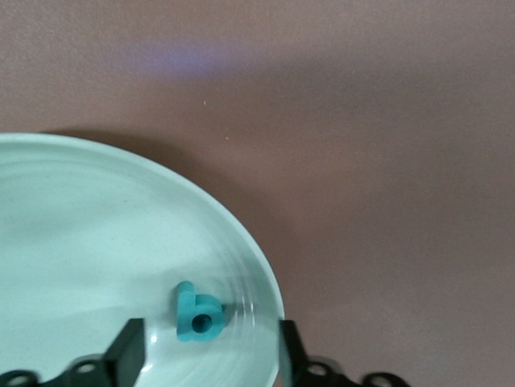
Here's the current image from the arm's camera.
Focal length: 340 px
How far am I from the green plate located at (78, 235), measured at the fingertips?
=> 7.8cm, roughly.
